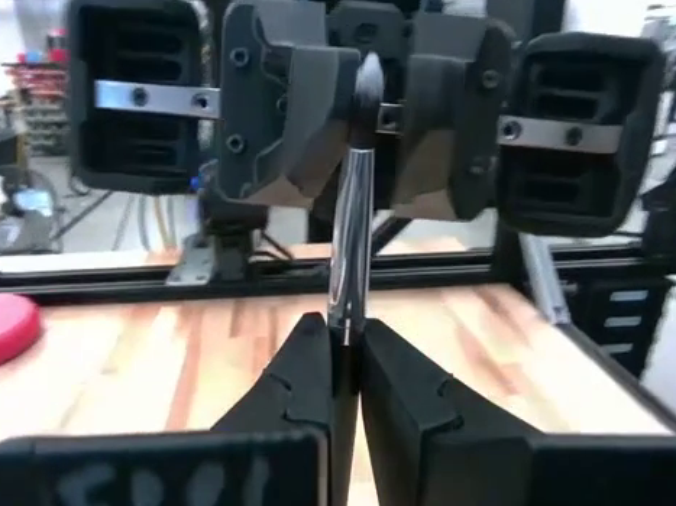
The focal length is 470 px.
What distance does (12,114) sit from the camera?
4.079 meters

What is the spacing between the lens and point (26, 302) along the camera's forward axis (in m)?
0.509

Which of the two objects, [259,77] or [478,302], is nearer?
[259,77]

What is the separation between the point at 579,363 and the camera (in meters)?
0.475

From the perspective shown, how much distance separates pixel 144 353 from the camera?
46.9 centimetres

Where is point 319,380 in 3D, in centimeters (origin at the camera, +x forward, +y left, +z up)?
(7.3, 0.3, -2.0)

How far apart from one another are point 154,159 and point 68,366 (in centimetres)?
38.1

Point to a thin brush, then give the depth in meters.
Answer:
(349, 221), 0.094 meters

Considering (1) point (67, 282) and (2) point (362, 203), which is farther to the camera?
(1) point (67, 282)

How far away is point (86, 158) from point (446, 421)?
0.142m

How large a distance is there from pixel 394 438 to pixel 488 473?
0.093 ft

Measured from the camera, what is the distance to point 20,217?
8.997 feet

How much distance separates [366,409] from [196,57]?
12.2 centimetres

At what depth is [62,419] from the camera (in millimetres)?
375

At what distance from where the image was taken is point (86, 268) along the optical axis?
623mm

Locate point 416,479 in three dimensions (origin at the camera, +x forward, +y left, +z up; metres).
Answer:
(0.064, -0.011, -0.031)

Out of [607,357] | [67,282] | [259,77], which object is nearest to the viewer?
[259,77]

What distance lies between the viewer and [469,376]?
1.478ft
